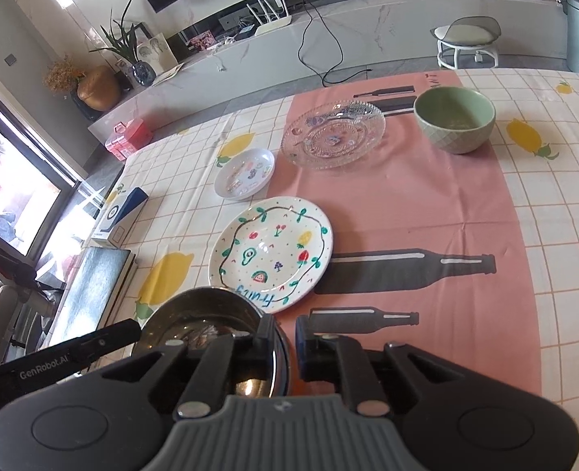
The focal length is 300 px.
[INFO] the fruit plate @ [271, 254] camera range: 13.1 in.
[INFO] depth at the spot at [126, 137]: 66.0 in.
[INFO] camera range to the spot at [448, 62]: 39.8 in.
